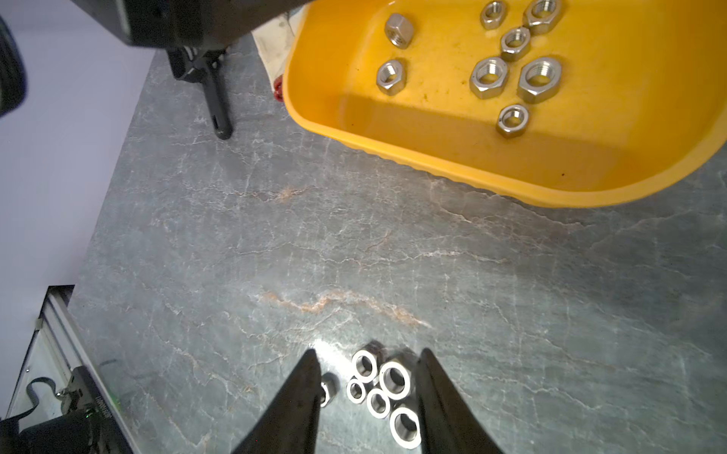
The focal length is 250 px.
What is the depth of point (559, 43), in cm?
17.7
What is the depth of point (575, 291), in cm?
15.6
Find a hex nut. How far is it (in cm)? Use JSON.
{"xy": [541, 16], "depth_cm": 18.2}
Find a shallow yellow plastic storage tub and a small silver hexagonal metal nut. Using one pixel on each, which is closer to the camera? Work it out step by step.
Shallow yellow plastic storage tub: pixel (632, 125), depth ≈ 15.4 cm
Small silver hexagonal metal nut: pixel (516, 40), depth ≈ 18.8 cm
Compare the depths: 15.4 < 18.8
Closer to the camera: shallow yellow plastic storage tub
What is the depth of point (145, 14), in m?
0.063
